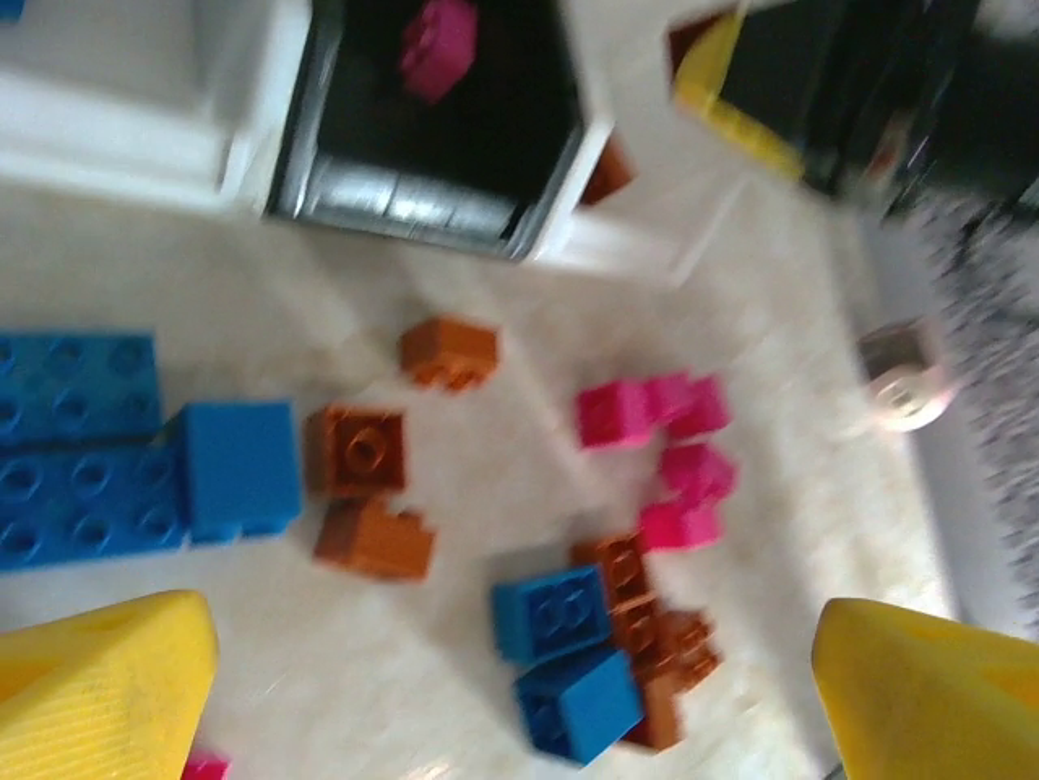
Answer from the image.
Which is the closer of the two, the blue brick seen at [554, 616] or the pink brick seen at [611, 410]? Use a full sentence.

Measured from the camera, the closer of the blue brick seen at [554, 616] and the pink brick seen at [611, 410] is the blue brick.

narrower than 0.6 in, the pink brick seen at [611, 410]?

No.

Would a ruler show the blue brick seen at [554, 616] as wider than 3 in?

No.

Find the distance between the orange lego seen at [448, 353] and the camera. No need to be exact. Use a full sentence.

The camera's distance to the orange lego seen at [448, 353] comes out to 10 in.

